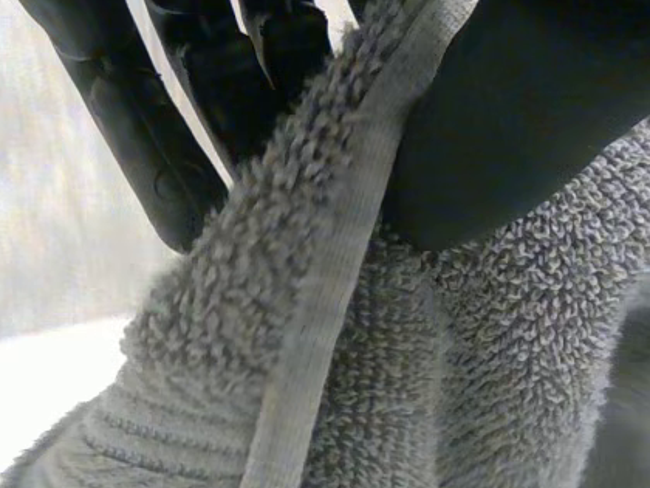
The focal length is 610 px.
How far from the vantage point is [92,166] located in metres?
0.653

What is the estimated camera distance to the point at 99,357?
61.8 centimetres

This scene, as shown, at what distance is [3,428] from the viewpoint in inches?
19.62

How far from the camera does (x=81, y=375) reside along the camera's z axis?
1.898ft

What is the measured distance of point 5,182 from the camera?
0.625 m

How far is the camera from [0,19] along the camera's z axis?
59.2 cm

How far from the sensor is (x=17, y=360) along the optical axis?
2.058ft

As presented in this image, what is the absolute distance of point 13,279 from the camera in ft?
2.127

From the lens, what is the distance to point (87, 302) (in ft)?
2.237
